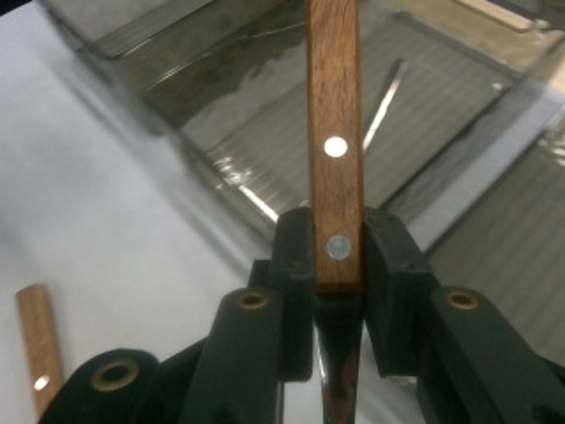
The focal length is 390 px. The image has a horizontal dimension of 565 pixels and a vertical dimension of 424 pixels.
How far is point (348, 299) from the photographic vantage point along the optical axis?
0.083 meters

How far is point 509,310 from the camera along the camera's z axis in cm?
21.7

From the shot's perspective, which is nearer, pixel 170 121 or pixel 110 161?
pixel 170 121

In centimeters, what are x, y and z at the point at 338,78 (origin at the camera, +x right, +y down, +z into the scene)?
(1.3, -3.1, 8.8)

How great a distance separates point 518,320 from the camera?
21.4 cm

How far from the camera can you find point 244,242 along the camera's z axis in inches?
10.14

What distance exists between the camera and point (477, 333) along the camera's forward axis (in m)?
0.057

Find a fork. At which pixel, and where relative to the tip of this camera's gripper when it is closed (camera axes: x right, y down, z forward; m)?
[334,106], offset (-0.002, -0.031, -0.025)

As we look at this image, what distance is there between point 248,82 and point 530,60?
22.6 cm

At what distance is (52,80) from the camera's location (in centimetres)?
35.6

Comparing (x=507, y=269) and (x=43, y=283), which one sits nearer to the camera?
(x=507, y=269)

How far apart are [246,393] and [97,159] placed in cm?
30.0

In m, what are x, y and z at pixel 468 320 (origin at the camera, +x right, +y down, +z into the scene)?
(0.030, 0.017, 0.059)

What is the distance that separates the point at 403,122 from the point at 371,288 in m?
0.242

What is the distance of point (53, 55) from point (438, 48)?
358mm

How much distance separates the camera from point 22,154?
0.315 meters

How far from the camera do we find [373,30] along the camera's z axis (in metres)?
0.348

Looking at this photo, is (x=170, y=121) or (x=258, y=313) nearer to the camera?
(x=258, y=313)
